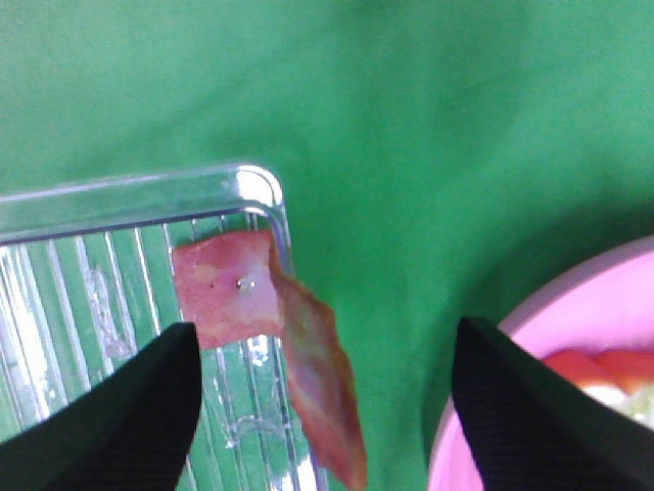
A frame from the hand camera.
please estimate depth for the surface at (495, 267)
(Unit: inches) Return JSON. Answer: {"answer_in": 8}
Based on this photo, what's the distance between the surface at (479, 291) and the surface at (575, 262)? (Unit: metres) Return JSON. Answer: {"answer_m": 0.04}
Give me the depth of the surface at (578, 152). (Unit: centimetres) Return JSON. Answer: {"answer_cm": 18}
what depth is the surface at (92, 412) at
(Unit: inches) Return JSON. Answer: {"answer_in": 3}
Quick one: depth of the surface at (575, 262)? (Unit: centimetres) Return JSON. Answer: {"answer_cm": 19}
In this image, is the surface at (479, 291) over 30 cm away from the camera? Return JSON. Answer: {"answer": false}
